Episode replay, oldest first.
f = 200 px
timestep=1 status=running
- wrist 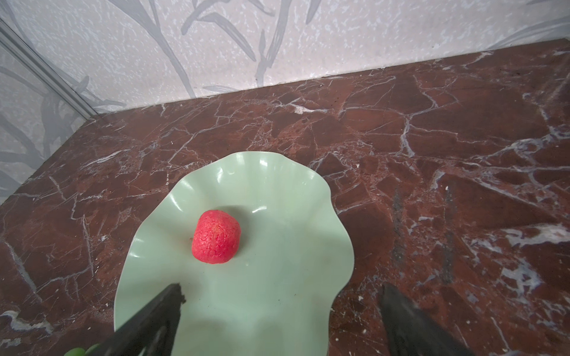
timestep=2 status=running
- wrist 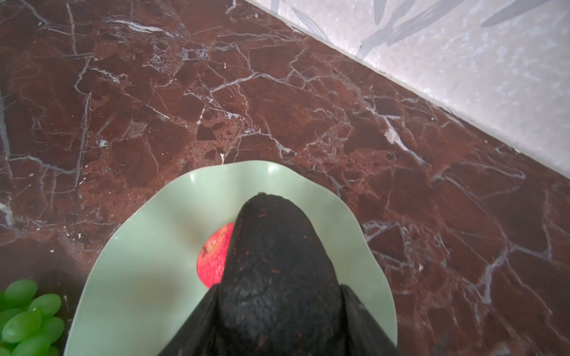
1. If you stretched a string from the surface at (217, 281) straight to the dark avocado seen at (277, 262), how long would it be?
approximately 102 mm
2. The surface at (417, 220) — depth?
approximately 244 mm
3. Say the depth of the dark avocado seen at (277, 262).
approximately 81 mm
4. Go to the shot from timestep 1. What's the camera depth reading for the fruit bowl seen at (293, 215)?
approximately 238 mm
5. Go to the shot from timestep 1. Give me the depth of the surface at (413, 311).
approximately 73 mm
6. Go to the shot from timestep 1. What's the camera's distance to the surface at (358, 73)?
approximately 412 mm
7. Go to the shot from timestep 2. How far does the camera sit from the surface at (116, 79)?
approximately 302 mm
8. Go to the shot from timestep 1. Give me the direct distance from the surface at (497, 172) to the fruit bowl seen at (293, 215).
approximately 243 mm
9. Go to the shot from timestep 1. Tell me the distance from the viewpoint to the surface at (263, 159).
approximately 251 mm
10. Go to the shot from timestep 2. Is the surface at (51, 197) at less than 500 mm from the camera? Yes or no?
yes
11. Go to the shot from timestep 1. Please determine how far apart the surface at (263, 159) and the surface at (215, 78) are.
approximately 379 mm
